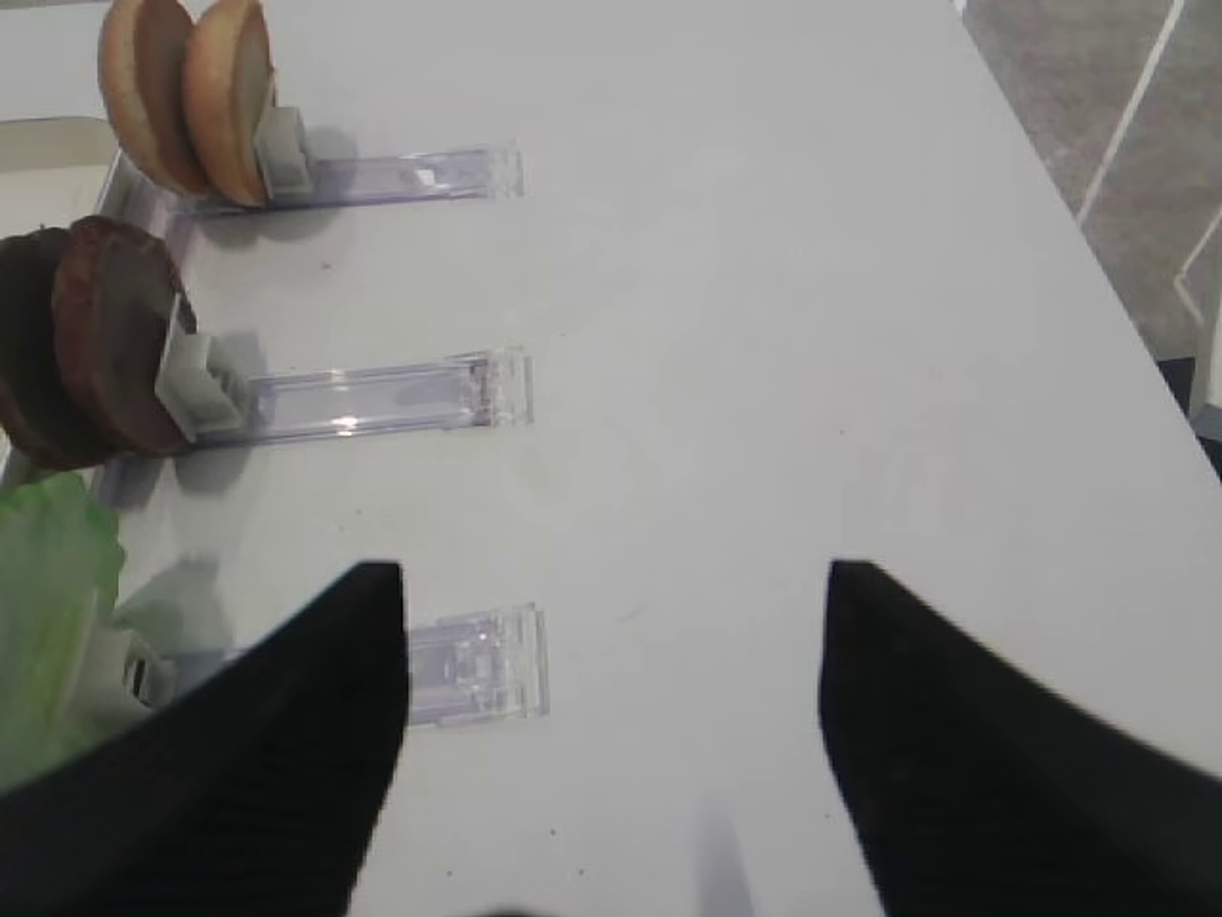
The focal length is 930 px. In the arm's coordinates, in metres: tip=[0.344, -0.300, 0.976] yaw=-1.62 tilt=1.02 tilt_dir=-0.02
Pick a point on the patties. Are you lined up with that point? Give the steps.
Patties: pixel (105, 365)
Going straight down, the gripper lands at: (638, 906)
Error right in the picture ~ -0.179 m
Error up in the picture ~ 0.156 m
Picture right, in the arm's axes = (cos(yaw), sin(yaw)) = (cos(-1.62), sin(-1.62)) = (-0.049, -0.999)
Picture up, in the arm's axes = (-sin(yaw), cos(yaw)) = (0.999, -0.049)
Move = error right * picture right + error up * picture up = -0.179 * (-0.049, -0.999) + 0.156 * (0.999, -0.049) = (0.165, 0.171) m
Target = tip + move = (0.344, -0.300) + (0.165, 0.171) = (0.509, -0.129) m
Distance to move = sqrt(0.165**2 + 0.171**2) = 0.238 m
Lined up (within 0.02 m)? 0.238 >= 0.02, so no
